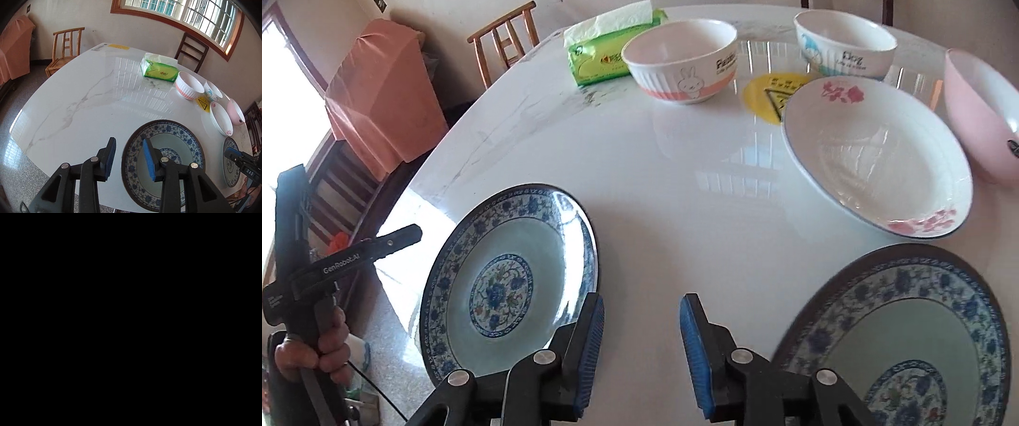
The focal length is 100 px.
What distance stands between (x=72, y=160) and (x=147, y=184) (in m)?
0.145

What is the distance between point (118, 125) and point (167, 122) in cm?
11.0

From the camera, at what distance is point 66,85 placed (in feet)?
0.845

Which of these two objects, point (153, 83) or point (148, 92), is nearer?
point (148, 92)

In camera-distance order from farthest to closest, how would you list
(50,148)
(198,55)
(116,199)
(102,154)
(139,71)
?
1. (198,55)
2. (139,71)
3. (50,148)
4. (116,199)
5. (102,154)

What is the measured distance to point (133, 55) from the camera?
0.454 m

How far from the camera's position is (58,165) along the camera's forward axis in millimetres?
138

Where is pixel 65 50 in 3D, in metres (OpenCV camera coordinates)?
(-0.777, -0.770, 0.853)

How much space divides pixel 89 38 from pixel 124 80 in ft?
3.704

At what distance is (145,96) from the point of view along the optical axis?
0.928 ft

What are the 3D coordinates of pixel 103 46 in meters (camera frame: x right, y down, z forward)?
(-0.154, -0.394, 0.485)

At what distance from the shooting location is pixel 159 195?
133 millimetres

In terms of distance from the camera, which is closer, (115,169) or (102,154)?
(102,154)

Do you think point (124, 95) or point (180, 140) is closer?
point (180, 140)

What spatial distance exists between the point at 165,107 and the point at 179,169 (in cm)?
22.8

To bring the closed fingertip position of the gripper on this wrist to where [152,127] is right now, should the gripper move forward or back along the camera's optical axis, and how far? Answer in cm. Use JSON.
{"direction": "forward", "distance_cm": 7.3}

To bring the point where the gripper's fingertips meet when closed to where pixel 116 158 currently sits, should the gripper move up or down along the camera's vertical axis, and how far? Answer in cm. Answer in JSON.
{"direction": "down", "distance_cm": 4.9}

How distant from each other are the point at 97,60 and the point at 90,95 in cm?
21.7

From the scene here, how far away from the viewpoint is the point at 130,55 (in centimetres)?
44.8

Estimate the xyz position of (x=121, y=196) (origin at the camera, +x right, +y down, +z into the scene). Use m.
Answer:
(-0.013, 0.145, 0.132)

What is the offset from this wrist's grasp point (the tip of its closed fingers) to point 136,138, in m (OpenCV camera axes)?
(0.014, 0.012, 0.053)

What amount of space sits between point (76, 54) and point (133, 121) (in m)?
1.198

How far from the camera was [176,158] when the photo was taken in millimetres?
184

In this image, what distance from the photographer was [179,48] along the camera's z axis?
812 millimetres

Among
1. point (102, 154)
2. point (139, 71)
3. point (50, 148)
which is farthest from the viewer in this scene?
point (139, 71)

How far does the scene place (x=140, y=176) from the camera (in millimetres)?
152

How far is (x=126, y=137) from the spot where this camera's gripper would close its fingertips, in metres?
0.073
